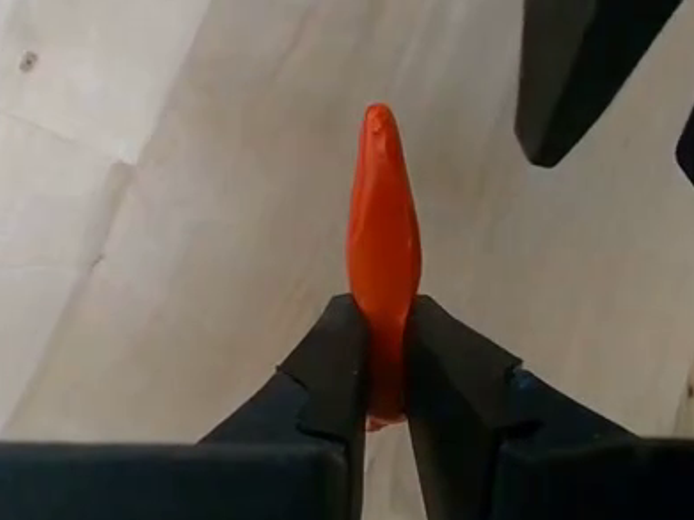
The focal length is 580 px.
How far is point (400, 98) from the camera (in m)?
0.176
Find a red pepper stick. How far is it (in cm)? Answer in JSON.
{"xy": [384, 245], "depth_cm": 9.5}
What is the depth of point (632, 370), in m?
0.186
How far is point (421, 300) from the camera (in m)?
0.105
